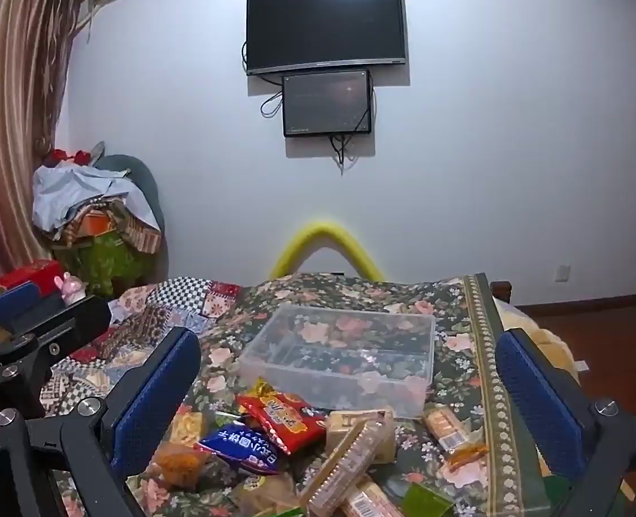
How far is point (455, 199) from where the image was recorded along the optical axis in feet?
4.867

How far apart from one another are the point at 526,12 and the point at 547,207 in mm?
971

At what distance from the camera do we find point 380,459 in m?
0.336

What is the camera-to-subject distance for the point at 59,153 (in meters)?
1.617

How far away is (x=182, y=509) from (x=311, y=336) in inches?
14.32

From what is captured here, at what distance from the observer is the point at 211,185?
5.459 feet

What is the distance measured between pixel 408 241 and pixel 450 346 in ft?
3.556

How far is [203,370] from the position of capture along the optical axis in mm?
535

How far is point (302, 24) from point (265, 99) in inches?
15.39

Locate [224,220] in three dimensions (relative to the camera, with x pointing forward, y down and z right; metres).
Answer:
(1.711, -0.184, -0.473)

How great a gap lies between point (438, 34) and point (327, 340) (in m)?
1.402

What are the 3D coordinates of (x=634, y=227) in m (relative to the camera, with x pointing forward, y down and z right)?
(1.326, -0.140, 1.719)

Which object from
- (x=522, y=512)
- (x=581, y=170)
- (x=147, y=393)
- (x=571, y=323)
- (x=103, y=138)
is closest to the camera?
(x=147, y=393)

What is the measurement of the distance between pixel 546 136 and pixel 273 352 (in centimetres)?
152.9

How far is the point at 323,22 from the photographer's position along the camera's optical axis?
126.8cm

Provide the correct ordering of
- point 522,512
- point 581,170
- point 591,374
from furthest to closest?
point 581,170, point 591,374, point 522,512

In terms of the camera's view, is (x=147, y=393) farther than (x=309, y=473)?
No

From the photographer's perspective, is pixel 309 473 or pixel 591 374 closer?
pixel 309 473

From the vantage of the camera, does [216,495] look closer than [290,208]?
Yes

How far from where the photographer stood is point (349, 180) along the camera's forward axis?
1.544m

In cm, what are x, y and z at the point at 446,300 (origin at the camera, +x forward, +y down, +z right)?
(71.6, 9.3, 27.5)

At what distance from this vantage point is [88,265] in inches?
55.31

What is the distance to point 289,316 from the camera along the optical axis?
0.578m
